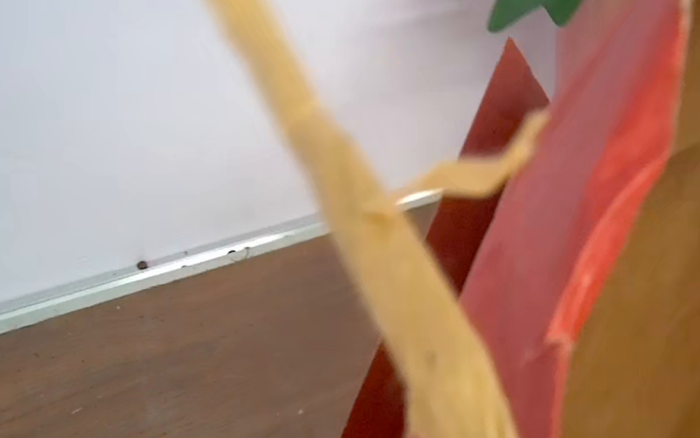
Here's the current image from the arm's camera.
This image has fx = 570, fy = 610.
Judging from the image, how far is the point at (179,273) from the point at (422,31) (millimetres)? 285
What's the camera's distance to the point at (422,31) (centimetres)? 51.5
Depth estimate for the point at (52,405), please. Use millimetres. 439
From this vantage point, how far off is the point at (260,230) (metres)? 0.557
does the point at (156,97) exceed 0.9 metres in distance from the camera no
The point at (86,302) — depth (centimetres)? 51.1
